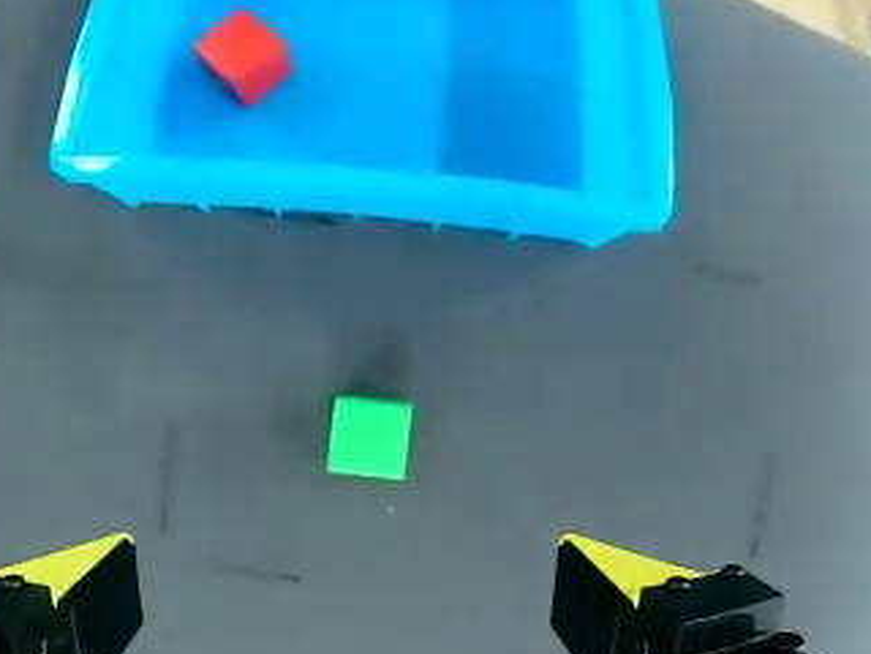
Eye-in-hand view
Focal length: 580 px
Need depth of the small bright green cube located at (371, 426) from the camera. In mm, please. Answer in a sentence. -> In camera coordinates, the small bright green cube located at (371, 426) has a depth of 219 mm.
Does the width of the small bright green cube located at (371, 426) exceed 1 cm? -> yes
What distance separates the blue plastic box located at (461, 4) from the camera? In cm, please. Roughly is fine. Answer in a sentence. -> The camera is separated from the blue plastic box located at (461, 4) by 25 cm.
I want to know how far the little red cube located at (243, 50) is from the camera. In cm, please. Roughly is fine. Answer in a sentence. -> In this image, the depth of the little red cube located at (243, 50) is roughly 22 cm.
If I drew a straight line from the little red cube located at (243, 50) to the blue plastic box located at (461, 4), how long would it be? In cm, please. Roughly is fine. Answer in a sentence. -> Taking depth into account, the little red cube located at (243, 50) and the blue plastic box located at (461, 4) are 11 cm apart.
